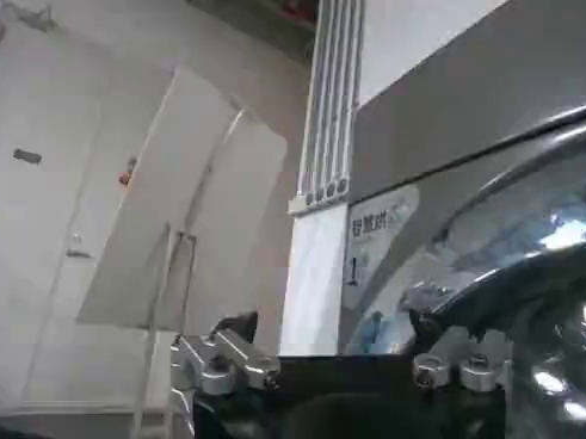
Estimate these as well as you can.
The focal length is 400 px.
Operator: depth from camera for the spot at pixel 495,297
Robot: 28.9 cm
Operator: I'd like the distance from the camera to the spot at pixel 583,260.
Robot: 24.6 cm
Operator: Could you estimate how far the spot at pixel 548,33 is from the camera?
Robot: 30.3 cm
